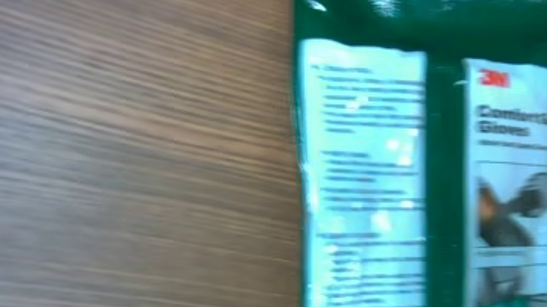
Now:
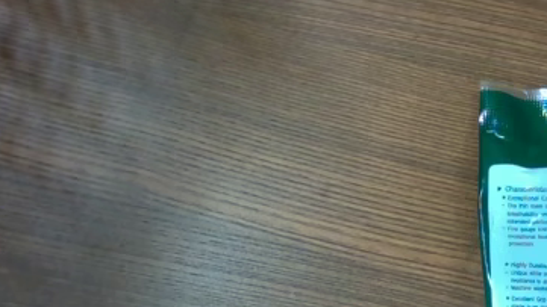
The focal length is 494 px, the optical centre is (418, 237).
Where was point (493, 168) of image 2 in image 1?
[308, 43]
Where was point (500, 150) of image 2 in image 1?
[317, 23]
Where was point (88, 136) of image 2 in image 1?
out of view
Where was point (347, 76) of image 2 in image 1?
out of view
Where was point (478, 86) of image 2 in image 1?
out of view
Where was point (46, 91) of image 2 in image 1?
out of view
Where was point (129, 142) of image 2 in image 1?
out of view
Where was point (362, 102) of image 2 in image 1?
out of view
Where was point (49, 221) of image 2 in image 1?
out of view
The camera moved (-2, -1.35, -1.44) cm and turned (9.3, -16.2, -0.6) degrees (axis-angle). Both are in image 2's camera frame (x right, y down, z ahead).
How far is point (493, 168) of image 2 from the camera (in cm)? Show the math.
Match in image 1: (308, 43)
Lens distortion: small
With the camera's turn undone = (308, 43) rotated by (-9.3, 16.2, 0.6) degrees = (453, 134)
Shift in x = 453 - 493 = -40 px
Pixels from centre = 453 - 418 = 35 px
Depth = (focal length · move right - pixels from centre · move ahead) / shift = (494 · (-2) - 35 · (-1.44)) / (-40) = (-988 - (-50.4)) / (-40) = -937.6 / (-40) = 23.4 cm
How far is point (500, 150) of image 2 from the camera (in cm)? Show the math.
Match in image 1: (317, 23)
Lens distortion: small
With the camera's turn undone = (317, 23) rotated by (-9.3, 16.2, 0.6) degrees = (462, 115)
Shift in x = 462 - 500 = -38 px
Pixels from centre = 462 - 418 = 44 px
Depth = (focal length · move right - pixels from centre · move ahead) / shift = (494 · (-2) - 44 · (-1.44)) / (-38) = (-988 - (-63.36)) / (-38) = -924.64 / (-38) = 24.3 cm
